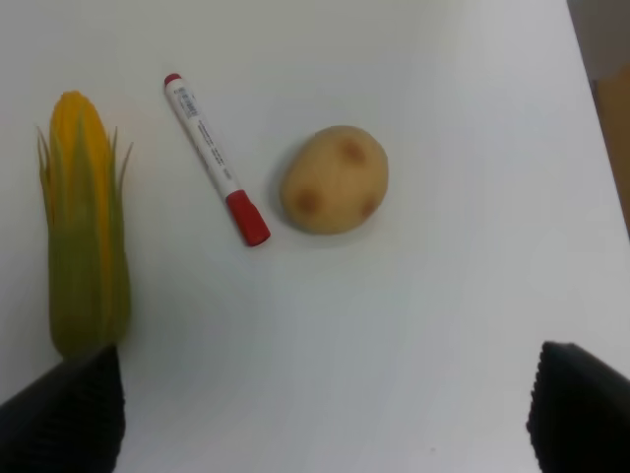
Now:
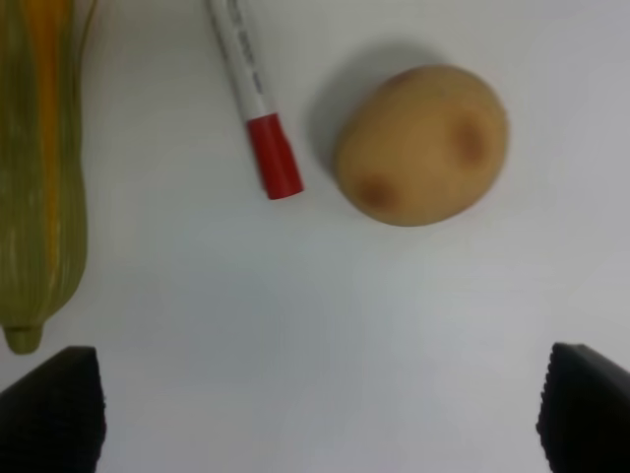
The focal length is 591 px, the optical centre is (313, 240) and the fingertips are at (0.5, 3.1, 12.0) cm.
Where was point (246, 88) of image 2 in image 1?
[221, 178]
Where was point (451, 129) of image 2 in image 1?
[340, 147]
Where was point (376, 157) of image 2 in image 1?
[301, 179]
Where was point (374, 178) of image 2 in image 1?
[303, 192]
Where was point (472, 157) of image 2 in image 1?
[357, 160]
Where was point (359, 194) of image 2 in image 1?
[298, 207]
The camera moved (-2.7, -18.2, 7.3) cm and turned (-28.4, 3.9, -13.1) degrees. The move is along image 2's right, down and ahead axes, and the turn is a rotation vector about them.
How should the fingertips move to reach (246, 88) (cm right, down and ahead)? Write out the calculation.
Same point in image 1: (221, 178)
Lens distortion: small
Corrected for the turn = (221, 178) rotated by (28.4, -3.9, 13.1) degrees = (214, -197)
Disparity in y = -197 − 88 = -285 px
Pixels from centre = -197 − 240 = -437 px
Depth = (focal length × move down − pixels from centre × move ahead) ÷ disparity = (591 × (-18.2) − (-437) × 7.3) ÷ (-285) = (-10756.2 − (-3190.1)) ÷ (-285) = -7566.1 ÷ (-285) = 26.5 cm
Right of the camera = (x − centre x) × depth ÷ focal length = (246 − 313) × 26.5 ÷ 591 = -3.0 cm
Down from the camera = (y − centre y) × depth ÷ focal length = (88 − 240) × 26.5 ÷ 591 = -6.8 cm
From the fingertips = (right, down, depth) − fingertips = (-3.0, -6.8, 26.5) − (0.5, 3.1, 12.0) = (-3.5, -9.9, 14.5) cm
Would closing now pinch that exact spot? no
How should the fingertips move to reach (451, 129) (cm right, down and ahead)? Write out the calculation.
Same point in image 1: (340, 147)
Lens distortion: small
Corrected for the turn = (340, 147) rotated by (28.4, -3.9, 13.1) degrees = (365, -200)
Disparity in y = -200 − 129 = -329 px
Pixels from centre = -200 − 240 = -440 px
Depth = (focal length × move down − pixels from centre × move ahead) ÷ disparity = (591 × (-18.2) − (-440) × 7.3) ÷ (-329) = (-10756.2 − (-3212)) ÷ (-329) = -7544.2 ÷ (-329) = 22.9 cm
Right of the camera = (x − centre x) × depth ÷ focal length = (451 − 313) × 22.9 ÷ 591 = 5.3 cm
Down from the camera = (y − centre y) × depth ÷ focal length = (129 − 240) × 22.9 ÷ 591 = -4.3 cm
From the fingertips = (right, down, depth) − fingertips = (5.3, -4.3, 22.9) − (0.5, 3.1, 12.0) = (4.8, -7.4, 10.9) cm
Would closing now pinch that exact spot? no
